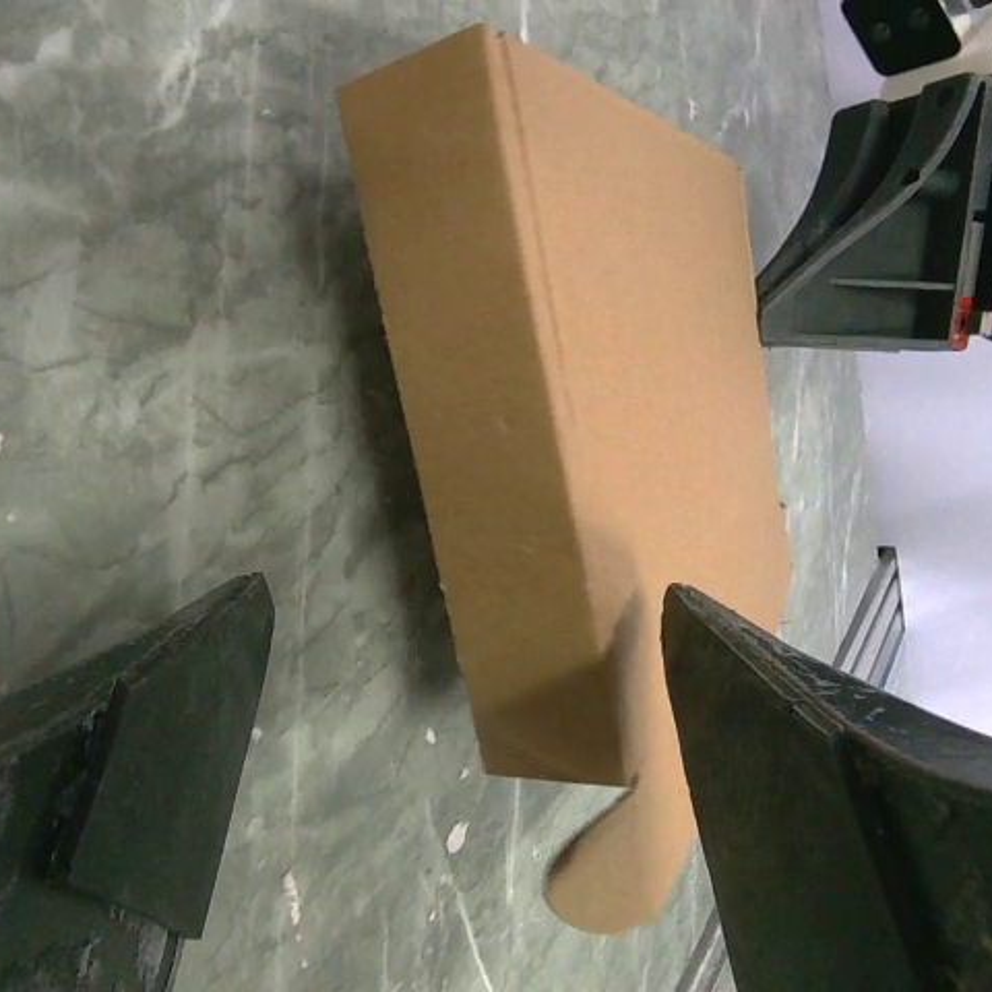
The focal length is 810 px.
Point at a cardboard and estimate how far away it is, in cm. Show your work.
Position in the image: (559, 238)
Edge pixels: (518, 42), (690, 844)
Size in pixels = sqrt((690 - 518)**2 + (844 - 42)**2) = 820 px
Real size ~ 15.6 cm
Depth = focal length * real size / size in pixels = 810 * 15.6 / 820 = 15.4 cm
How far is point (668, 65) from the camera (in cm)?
32.3
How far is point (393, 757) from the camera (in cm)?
18.3
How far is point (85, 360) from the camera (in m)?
0.129
